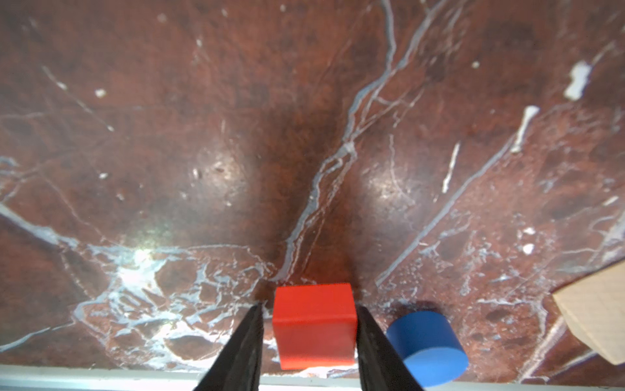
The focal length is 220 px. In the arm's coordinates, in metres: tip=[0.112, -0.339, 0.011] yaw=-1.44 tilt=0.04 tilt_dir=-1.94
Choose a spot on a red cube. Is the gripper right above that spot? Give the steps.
Red cube: pixel (315, 321)
Spot straight below the gripper: (309, 322)
Error right in the picture ≈ 0.002 m
Error up in the picture ≈ 0.015 m
Picture right, in the arm's axes = (cos(yaw), sin(yaw)) = (cos(-1.44), sin(-1.44)) = (0.130, -0.991)
Picture up, in the arm's axes = (-sin(yaw), cos(yaw)) = (0.991, 0.130)
Move = error right × picture right + error up × picture up = 0.002 × (0.130, -0.991) + 0.015 × (0.991, 0.130) = (0.015, 0.000) m
Goal = tip + move = (0.112, -0.339) + (0.015, 0.000) = (0.127, -0.339) m
Length of the move = √(0.015² + 0.000²) = 0.015 m
Lined up (within 0.02 m)? 0.015 < 0.02, so yes
